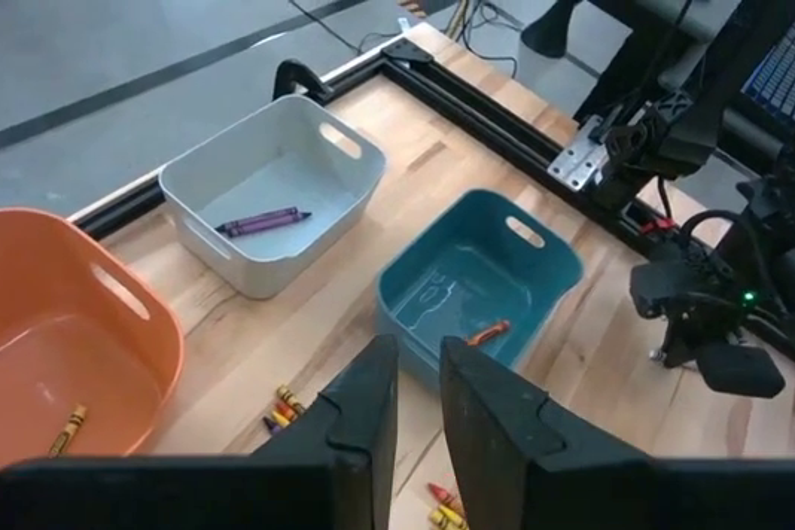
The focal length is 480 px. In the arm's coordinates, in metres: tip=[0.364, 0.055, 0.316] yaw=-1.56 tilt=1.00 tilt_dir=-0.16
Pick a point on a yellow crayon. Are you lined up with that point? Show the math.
Yellow crayon: pixel (76, 419)
Going straight down, the gripper lands: below the picture
Offset right in the picture ≈ -0.163 m
Offset up in the picture ≈ 0.074 m
Picture right, in the arm's axes = (cos(yaw), sin(yaw)) = (cos(-1.56), sin(-1.56)) = (0.011, -1.000)
Picture up, in the arm's axes = (-sin(yaw), cos(yaw)) = (1.000, 0.011)
Move = offset right * picture right + offset up * picture up = -0.163 * (0.011, -1.000) + 0.074 * (1.000, 0.011) = (0.072, 0.164) m
New position = tip + move = (0.364, 0.055) + (0.072, 0.164) = (0.436, 0.219) m
Length of the move = sqrt(0.072^2 + 0.164^2) = 0.179 m
Lined up (within 0.02 m)? 0.179 >= 0.02, so no
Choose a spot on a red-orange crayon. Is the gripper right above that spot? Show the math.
Red-orange crayon: pixel (502, 325)
Going straight down, the gripper lands: below the picture
Offset right in the picture ≈ 0.204 m
Offset up in the picture ≈ 0.204 m
Picture right, in the arm's axes = (cos(yaw), sin(yaw)) = (cos(-1.56), sin(-1.56)) = (0.011, -1.000)
Picture up, in the arm's axes = (-sin(yaw), cos(yaw)) = (1.000, 0.011)
Move = offset right * picture right + offset up * picture up = 0.204 * (0.011, -1.000) + 0.204 * (1.000, 0.011) = (0.206, -0.202) m
New position = tip + move = (0.364, 0.055) + (0.206, -0.202) = (0.570, -0.147) m
Length of the move = sqrt(0.206^2 + (-0.202)^2) = 0.289 m
Lined up (within 0.02 m)? 0.289 >= 0.02, so no
